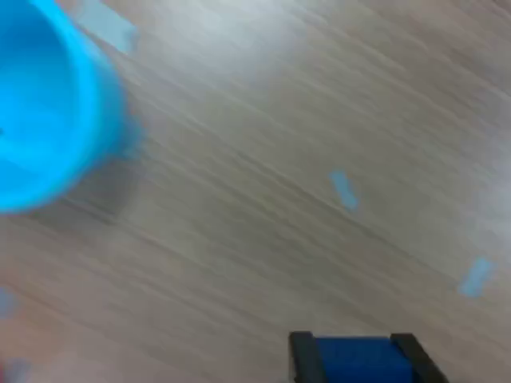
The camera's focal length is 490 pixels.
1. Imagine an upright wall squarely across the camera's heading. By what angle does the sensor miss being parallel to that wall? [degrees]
81 deg
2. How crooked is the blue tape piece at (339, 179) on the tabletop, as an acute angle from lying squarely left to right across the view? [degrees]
64 deg
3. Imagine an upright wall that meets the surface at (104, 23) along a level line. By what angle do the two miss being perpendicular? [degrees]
1 deg
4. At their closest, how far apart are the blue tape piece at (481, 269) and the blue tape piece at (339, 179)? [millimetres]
77 mm
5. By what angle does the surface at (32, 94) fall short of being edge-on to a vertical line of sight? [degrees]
87 deg
